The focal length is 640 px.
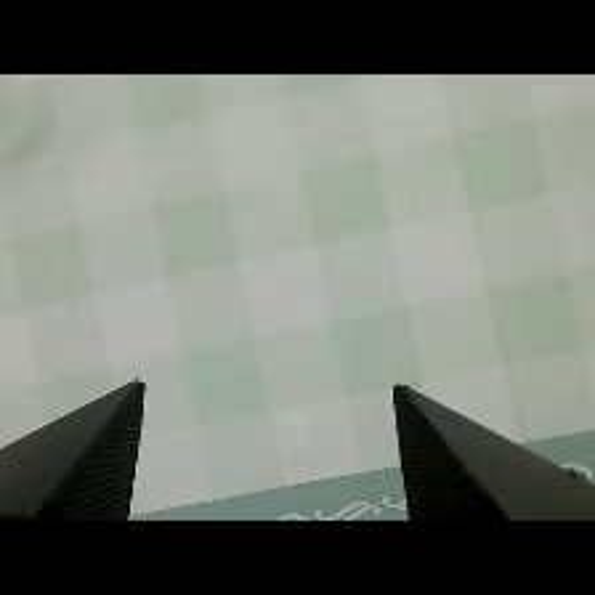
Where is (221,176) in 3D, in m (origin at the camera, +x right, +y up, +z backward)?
(-0.029, 0.068, -0.333)

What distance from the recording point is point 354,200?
1.073ft

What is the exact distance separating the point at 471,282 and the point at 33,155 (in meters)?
0.24

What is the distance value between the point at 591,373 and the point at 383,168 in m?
0.14

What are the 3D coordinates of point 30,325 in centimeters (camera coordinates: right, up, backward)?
(-13.3, -1.0, -34.3)

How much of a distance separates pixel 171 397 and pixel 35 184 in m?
0.14

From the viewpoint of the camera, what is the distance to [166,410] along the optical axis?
33.6 cm

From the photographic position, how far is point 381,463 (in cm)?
32.6

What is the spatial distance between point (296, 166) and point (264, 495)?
6.76 inches

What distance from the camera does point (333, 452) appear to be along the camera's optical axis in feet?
1.07

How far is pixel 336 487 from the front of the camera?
32.8 cm

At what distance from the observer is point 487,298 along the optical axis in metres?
0.32

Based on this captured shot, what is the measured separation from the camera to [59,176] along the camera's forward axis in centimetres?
34.2

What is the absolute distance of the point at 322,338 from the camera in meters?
0.33

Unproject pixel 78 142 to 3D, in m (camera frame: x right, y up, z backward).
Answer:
(-0.106, 0.088, -0.341)

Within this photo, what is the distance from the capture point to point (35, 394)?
0.34 metres

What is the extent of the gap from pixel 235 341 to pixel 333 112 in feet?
0.42

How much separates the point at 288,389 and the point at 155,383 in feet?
0.23
